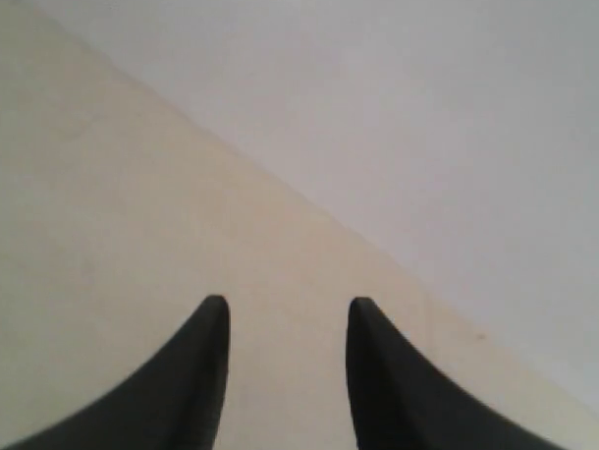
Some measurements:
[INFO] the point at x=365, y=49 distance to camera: 40 cm.
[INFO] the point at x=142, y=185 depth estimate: 45 cm.
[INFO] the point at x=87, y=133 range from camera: 44 cm.
